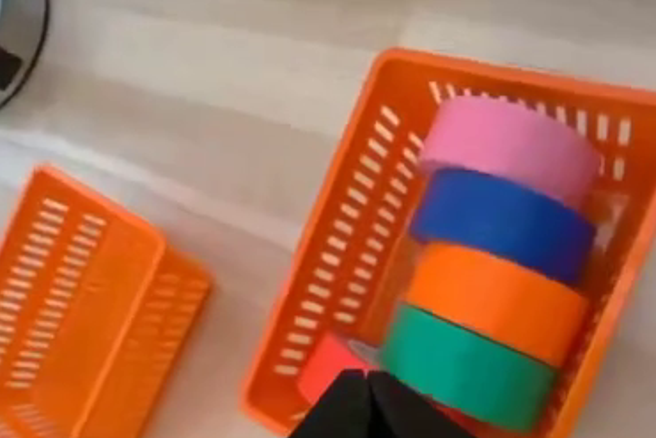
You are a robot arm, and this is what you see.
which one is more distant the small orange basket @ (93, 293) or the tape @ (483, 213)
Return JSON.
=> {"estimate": "small orange basket"}
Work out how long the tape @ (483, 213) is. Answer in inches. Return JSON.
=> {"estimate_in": 2.3}
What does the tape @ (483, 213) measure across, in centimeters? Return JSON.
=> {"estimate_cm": 2.4}
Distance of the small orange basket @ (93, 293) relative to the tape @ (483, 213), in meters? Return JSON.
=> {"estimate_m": 0.249}
